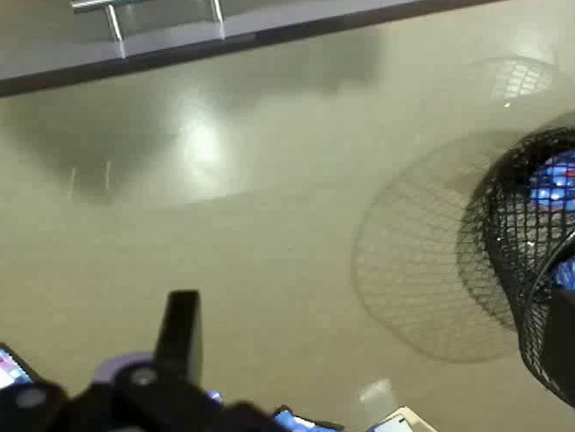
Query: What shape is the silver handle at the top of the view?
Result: It's a straight bar held up by two short posts.
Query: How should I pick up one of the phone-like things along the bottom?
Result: Gently, by its edges, without pressing the screen.
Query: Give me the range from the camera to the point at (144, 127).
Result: In this image, the depth of the point at (144, 127) is roughly 38.2 centimetres.
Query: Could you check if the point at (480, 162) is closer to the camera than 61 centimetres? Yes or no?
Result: yes
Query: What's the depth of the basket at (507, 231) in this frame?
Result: The distance between the lens and the basket at (507, 231) is 46.3 centimetres.
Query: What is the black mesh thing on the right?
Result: It's a wire mesh basket with some blue things inside.
